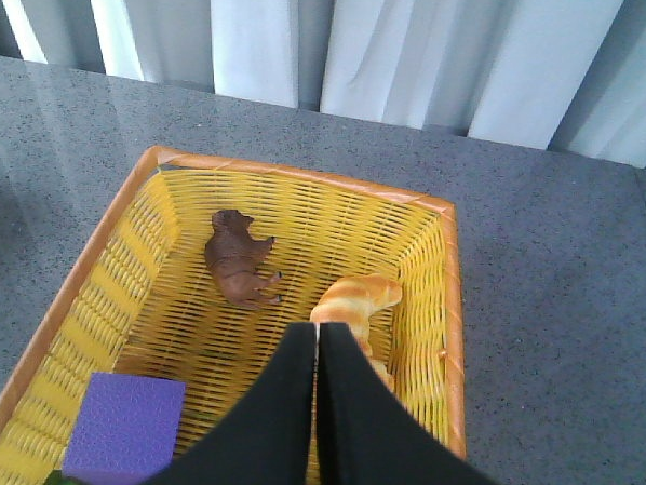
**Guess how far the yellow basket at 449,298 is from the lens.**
approx. 42.2 centimeters

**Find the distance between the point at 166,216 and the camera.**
approx. 47.9 centimeters

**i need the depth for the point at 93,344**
approx. 38.9 centimeters

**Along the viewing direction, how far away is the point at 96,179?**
approx. 54.0 centimeters

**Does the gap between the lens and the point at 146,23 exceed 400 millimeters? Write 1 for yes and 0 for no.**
1

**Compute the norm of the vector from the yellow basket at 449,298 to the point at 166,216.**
approx. 25.6 centimeters

